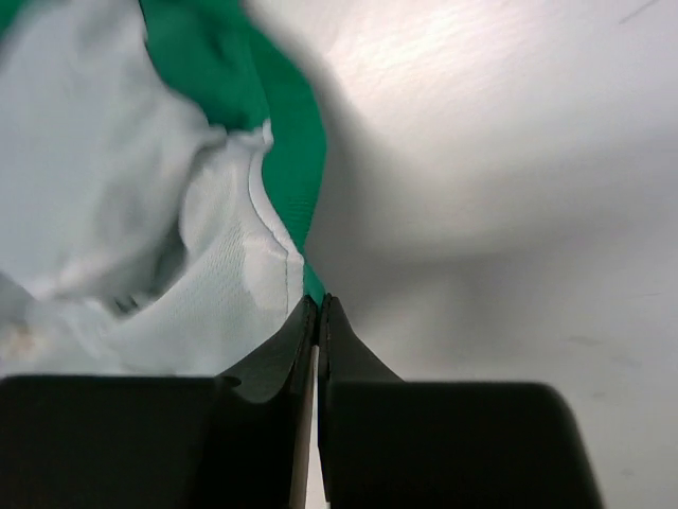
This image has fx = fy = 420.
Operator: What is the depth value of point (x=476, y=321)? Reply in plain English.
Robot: The estimated depth of point (x=476, y=321) from the camera is 25.4 cm.
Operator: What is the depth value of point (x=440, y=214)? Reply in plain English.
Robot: The estimated depth of point (x=440, y=214) from the camera is 24.0 cm.
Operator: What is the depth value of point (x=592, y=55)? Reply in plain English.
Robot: The estimated depth of point (x=592, y=55) from the camera is 19.7 cm.
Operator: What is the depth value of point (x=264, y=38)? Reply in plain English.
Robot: The estimated depth of point (x=264, y=38) from the camera is 23.1 cm.
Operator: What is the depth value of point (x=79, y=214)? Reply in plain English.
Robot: The estimated depth of point (x=79, y=214) from the camera is 23.5 cm.
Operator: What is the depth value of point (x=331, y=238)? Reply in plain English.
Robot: The estimated depth of point (x=331, y=238) from the camera is 26.3 cm.
